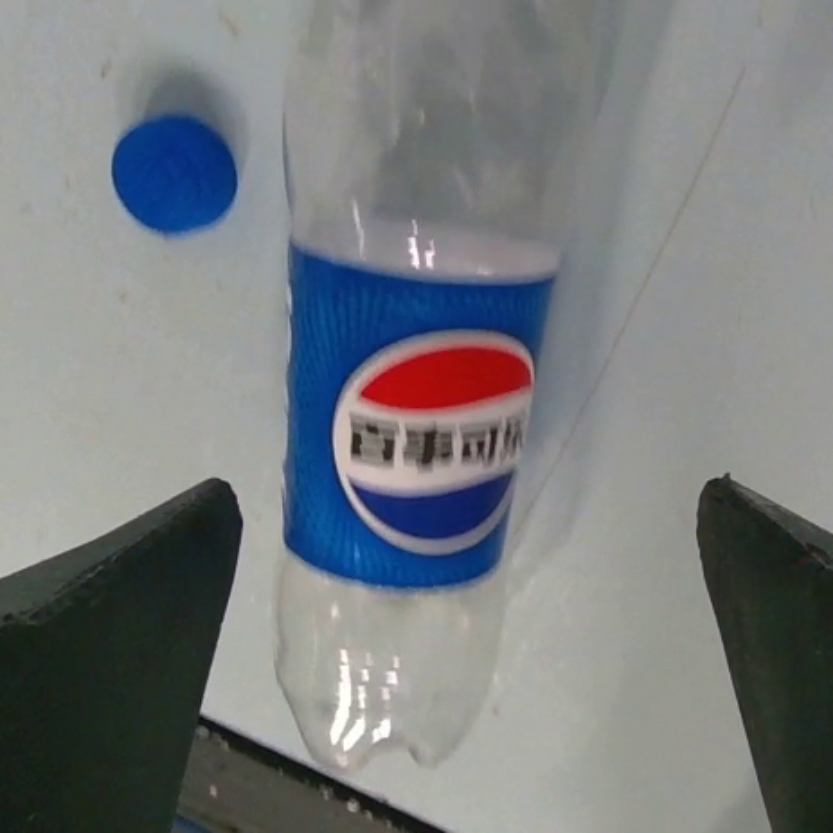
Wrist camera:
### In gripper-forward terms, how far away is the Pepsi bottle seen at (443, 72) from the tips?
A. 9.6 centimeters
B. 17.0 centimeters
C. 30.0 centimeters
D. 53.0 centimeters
A. 9.6 centimeters

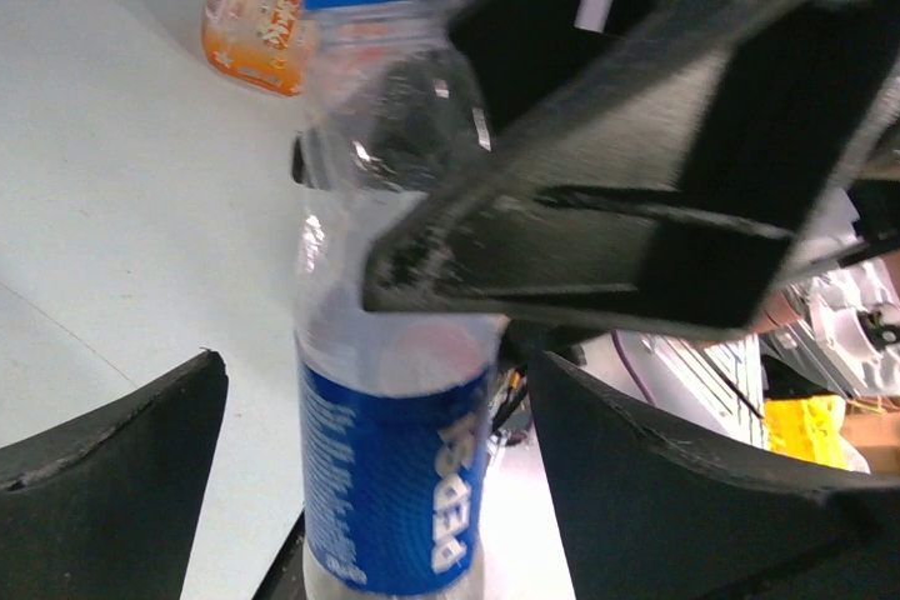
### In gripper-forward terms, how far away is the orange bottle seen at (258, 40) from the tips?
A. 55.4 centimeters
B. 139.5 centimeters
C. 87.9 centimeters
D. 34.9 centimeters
D. 34.9 centimeters

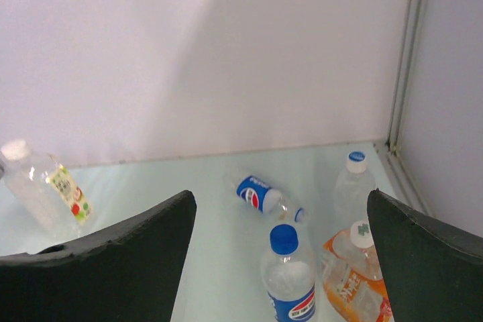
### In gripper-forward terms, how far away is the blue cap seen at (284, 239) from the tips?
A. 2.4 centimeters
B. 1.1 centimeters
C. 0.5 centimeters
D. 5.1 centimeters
D. 5.1 centimeters

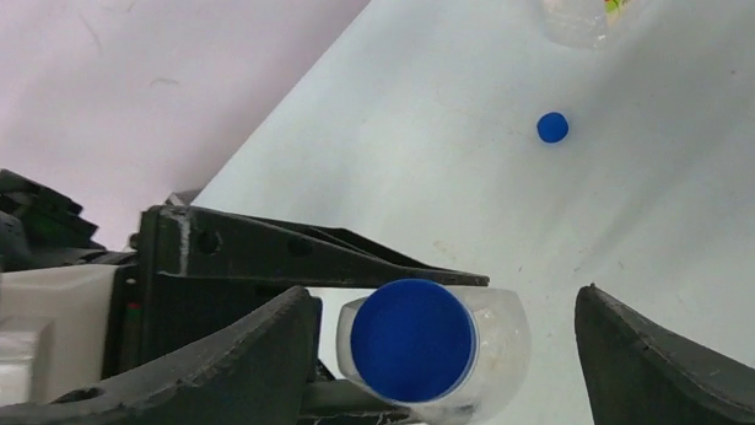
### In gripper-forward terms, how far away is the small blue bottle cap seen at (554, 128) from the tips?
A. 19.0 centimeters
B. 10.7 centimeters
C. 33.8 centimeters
C. 33.8 centimeters

